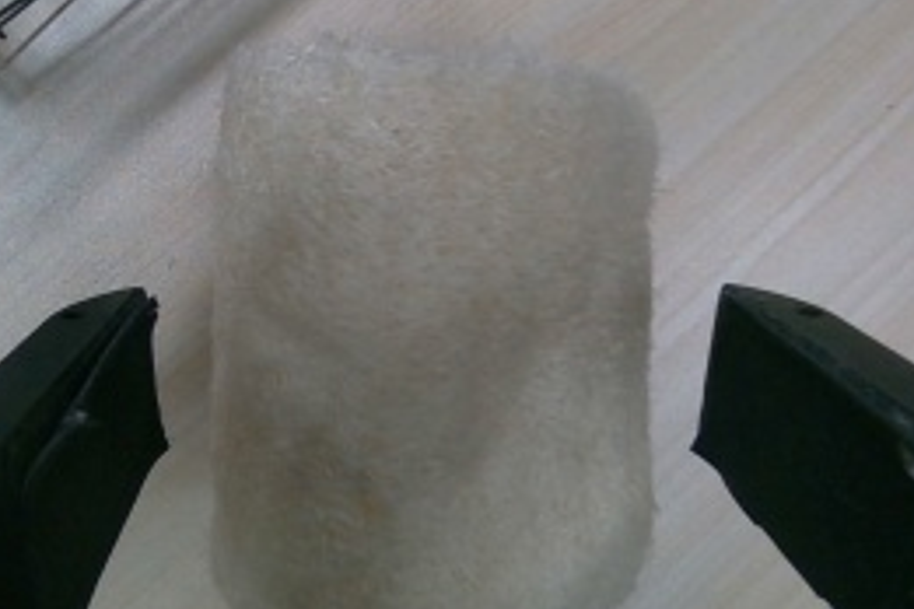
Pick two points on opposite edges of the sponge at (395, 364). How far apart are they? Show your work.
Real span ≈ 5.5 cm
Edges: (215, 364), (646, 364)
Span in the image = 646 − 215 = 431 px
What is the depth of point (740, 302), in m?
0.091
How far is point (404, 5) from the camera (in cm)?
14.1
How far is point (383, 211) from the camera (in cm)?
8.6
